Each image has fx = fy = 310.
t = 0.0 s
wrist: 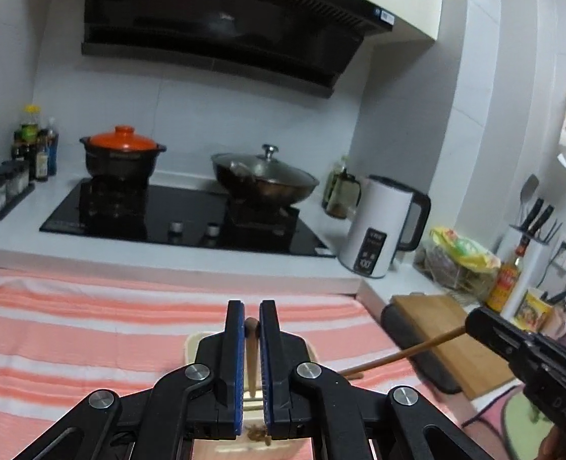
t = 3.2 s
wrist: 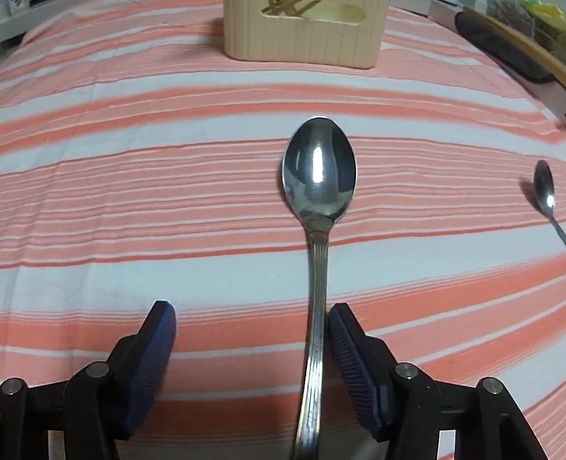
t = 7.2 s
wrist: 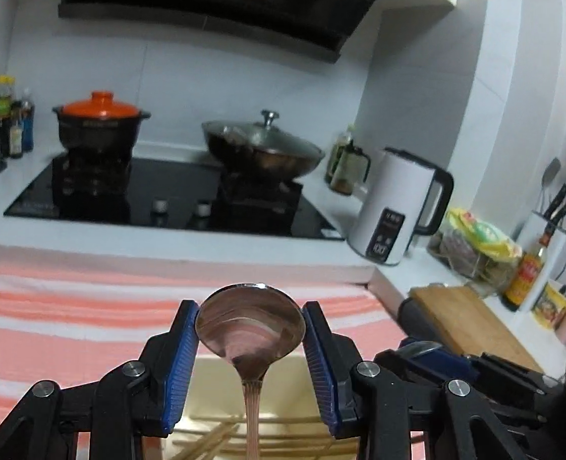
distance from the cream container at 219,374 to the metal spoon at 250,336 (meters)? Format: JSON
{"result_m": 0.196}
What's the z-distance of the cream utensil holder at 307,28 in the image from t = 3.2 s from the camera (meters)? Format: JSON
{"result_m": 0.240}
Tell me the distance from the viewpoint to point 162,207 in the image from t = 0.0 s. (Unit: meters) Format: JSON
{"result_m": 0.828}
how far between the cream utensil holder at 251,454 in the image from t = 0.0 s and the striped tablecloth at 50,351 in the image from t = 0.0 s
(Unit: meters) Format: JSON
{"result_m": 0.329}
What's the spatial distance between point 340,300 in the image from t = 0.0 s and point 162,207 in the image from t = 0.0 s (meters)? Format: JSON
{"result_m": 0.541}
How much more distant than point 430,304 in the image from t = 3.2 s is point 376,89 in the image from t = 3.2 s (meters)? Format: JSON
{"result_m": 0.120}
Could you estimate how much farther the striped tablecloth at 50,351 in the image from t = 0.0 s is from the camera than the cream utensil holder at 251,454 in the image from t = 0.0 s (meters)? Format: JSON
{"result_m": 0.053}
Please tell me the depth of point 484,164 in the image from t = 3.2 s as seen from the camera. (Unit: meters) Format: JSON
{"result_m": 0.204}
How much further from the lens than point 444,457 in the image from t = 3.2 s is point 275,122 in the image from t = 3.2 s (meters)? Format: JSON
{"result_m": 0.113}
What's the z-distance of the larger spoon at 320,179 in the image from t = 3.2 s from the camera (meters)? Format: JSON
{"result_m": 0.149}
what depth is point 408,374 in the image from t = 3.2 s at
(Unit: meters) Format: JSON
{"result_m": 0.076}
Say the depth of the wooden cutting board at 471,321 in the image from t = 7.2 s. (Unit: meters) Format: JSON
{"result_m": 0.515}
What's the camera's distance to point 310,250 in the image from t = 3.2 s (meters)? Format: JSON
{"result_m": 0.142}
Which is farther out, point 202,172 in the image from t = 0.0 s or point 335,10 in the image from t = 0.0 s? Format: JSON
{"result": "point 202,172 in the image from t = 0.0 s"}
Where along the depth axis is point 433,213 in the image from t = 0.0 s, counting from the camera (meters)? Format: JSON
{"result_m": 0.893}
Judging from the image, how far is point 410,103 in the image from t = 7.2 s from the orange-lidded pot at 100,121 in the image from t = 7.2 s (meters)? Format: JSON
{"result_m": 0.854}
